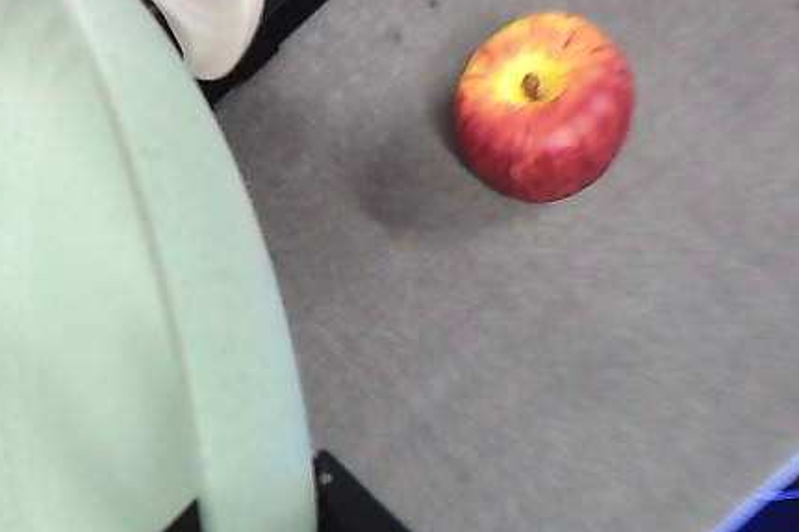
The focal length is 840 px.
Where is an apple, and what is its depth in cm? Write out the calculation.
Position in the image: (544, 91)
Edges: (482, 45), (605, 169)
Size in pixels = √((605 - 482)² + (169 - 45)²) = 175 px
Real size ≈ 7.5 cm
Distance from the camera = focal length · real size / size in pixels = 840 · 7.5 / 175 = 36.0 cm
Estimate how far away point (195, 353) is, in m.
0.090
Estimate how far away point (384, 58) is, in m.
0.428
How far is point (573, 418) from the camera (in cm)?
36.1
